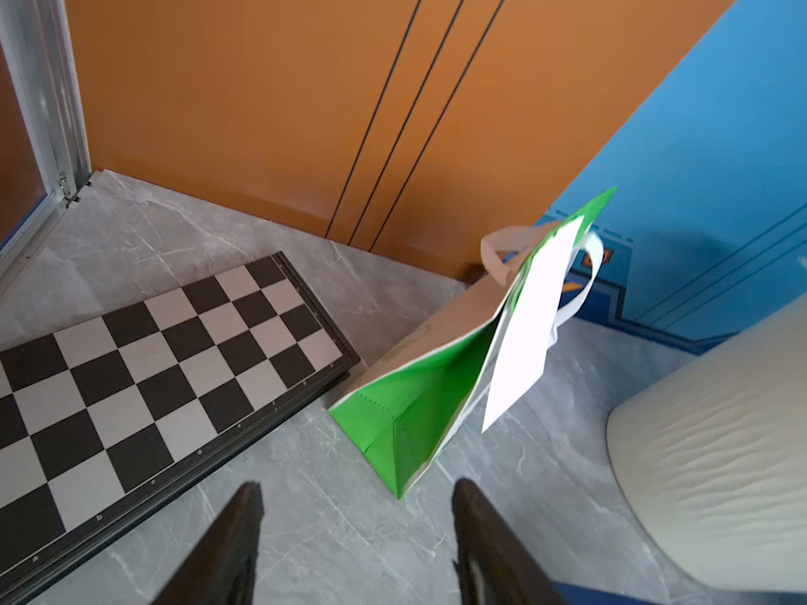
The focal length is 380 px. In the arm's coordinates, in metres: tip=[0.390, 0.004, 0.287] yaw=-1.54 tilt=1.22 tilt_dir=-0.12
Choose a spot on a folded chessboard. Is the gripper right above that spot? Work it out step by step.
Folded chessboard: pixel (137, 389)
Where the gripper would land: (229, 597)
Gap right in the image ≈ -0.106 m
Gap up in the image ≈ 0.124 m
Image right, in the arm's axes = (cos(yaw), sin(yaw)) = (cos(-1.54), sin(-1.54)) = (0.031, -1.000)
Image up, in the arm's axes = (-sin(yaw), cos(yaw)) = (1.000, 0.031)
Move = gap right × image right + gap up × image up = -0.106 × (0.031, -1.000) + 0.124 × (1.000, 0.031) = (0.121, 0.110) m
Target = tip + move = (0.390, 0.004) + (0.121, 0.110) = (0.511, 0.114) m
Length of the move = √(0.121² + 0.110²) = 0.164 m
Lined up (within 0.02 m)? 0.164 ≥ 0.02, so no
